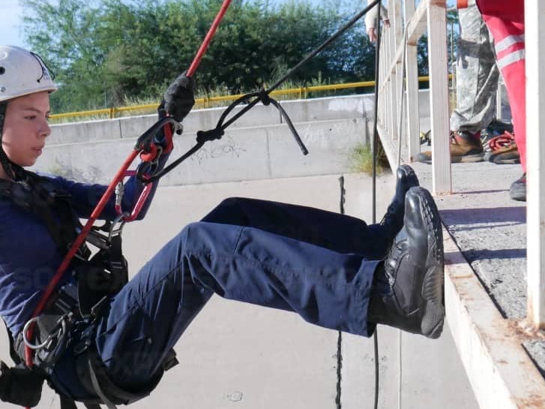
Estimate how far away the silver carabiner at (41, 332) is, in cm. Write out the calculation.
Edges: (21, 333), (59, 333)
Actual size ≈ 12.8 cm
Size in the image = 59 - 21 = 38 px
Focal length ≈ 760 px
Distance from the camera = focal length * actual size / size in the image = 760 * 12.8 / 38 = 256.0 cm
